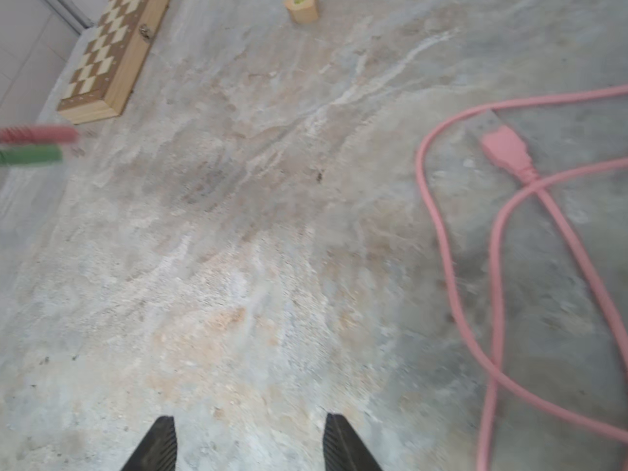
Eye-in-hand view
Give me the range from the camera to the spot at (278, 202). 259 mm.
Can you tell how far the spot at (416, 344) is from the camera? 192 mm.
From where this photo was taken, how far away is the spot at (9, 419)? 275 mm.
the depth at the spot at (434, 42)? 264 mm.
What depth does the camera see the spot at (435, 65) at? 256 mm.
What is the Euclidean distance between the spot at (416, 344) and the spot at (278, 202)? 134 mm.
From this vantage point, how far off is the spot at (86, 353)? 271 mm.
